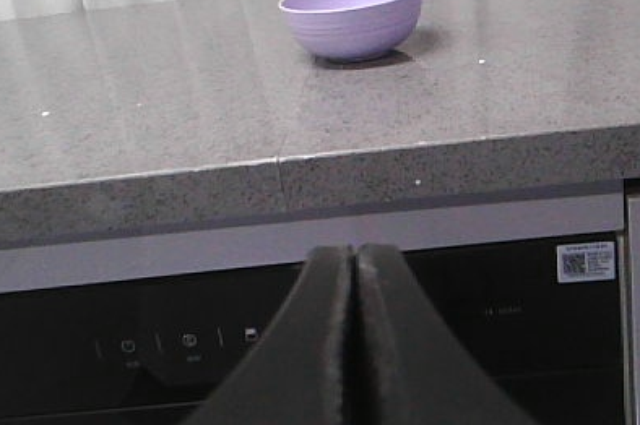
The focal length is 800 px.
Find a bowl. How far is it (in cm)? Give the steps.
Position in the image: (350, 20)
Edges: (289, 28), (419, 11)
Size in pixels = √((419 − 289)² + (28 − 11)²) = 131 px
True size ≈ 11.5 cm
Distance from the camera = focal length × true size / size in pixels = 800 × 11.5 / 131 = 70.2 cm
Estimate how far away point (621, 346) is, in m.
0.585
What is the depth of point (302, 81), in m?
0.690
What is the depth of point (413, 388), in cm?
7.9
